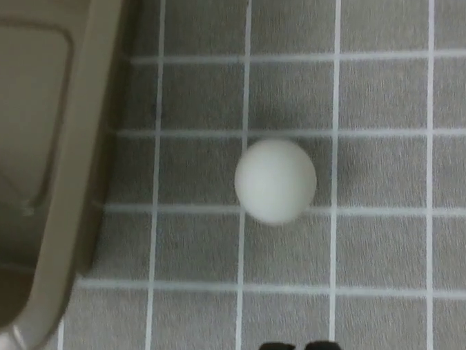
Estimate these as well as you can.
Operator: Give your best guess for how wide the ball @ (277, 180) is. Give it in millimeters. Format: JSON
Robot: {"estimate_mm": 40}
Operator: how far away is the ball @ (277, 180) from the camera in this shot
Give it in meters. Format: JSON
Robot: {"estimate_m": 0.30}
